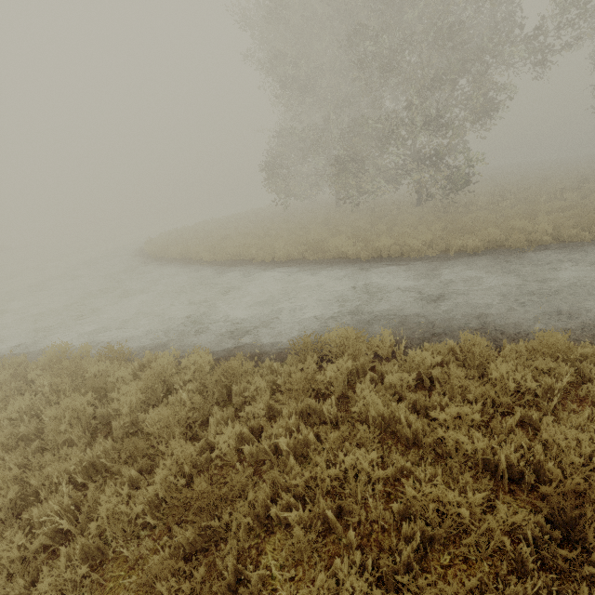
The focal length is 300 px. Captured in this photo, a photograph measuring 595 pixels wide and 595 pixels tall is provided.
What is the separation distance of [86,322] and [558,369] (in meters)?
12.4

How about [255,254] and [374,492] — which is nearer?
[374,492]

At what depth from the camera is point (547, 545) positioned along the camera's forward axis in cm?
254

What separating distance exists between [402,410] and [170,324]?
715cm

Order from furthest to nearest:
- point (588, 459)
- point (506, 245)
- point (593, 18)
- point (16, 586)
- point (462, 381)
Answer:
1. point (593, 18)
2. point (506, 245)
3. point (462, 381)
4. point (588, 459)
5. point (16, 586)

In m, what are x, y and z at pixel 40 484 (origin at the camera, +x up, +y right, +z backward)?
(-2.30, -3.15, -3.65)

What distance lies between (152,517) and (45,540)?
1.05 meters

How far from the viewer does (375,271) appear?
1041cm

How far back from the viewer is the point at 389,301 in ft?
26.4

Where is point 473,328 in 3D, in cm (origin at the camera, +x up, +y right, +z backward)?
(-64, 364, -615)

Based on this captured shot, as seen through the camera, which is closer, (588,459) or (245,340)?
(588,459)

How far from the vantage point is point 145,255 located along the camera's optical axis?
19953mm

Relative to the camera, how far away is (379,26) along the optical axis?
13.2 m

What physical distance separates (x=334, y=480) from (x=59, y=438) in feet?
13.2

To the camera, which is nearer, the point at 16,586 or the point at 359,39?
the point at 16,586

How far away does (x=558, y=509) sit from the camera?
292cm

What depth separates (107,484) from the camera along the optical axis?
11.8 feet

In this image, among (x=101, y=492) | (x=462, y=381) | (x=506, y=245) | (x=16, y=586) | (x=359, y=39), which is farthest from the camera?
(x=359, y=39)

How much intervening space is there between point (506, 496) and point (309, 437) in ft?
7.03

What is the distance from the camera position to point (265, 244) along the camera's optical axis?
15.8 metres

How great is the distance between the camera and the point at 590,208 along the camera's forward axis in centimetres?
1180

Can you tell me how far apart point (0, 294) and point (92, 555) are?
19617 mm
